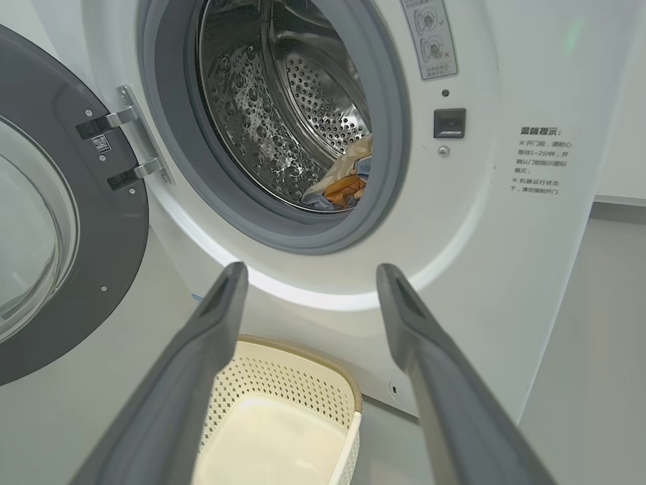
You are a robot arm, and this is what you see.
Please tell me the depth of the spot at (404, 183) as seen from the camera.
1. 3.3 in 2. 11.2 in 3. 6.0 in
2
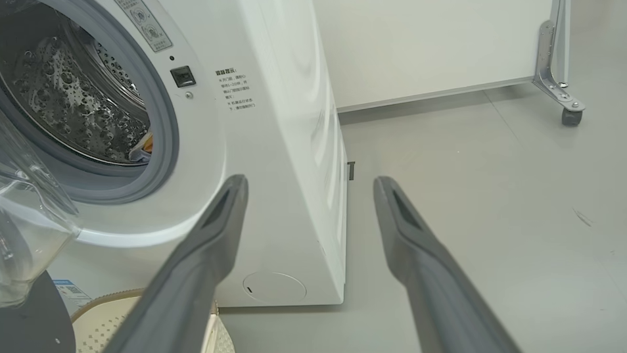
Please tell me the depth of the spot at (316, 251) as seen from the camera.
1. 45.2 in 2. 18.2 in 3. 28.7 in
2
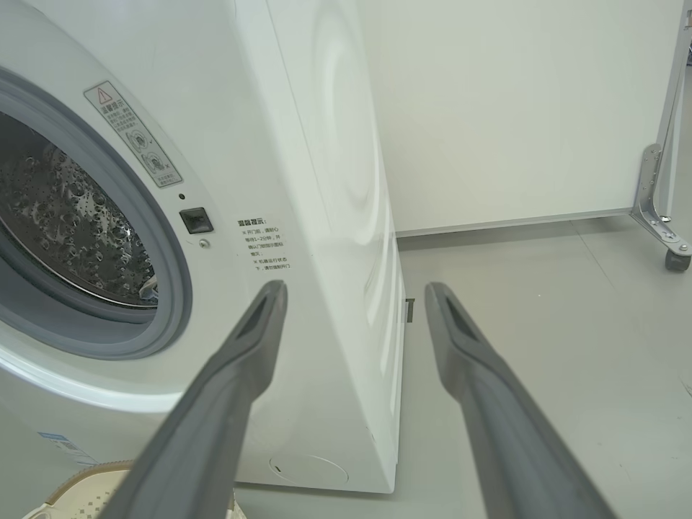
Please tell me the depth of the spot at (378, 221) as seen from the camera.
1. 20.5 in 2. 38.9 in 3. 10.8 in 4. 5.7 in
1
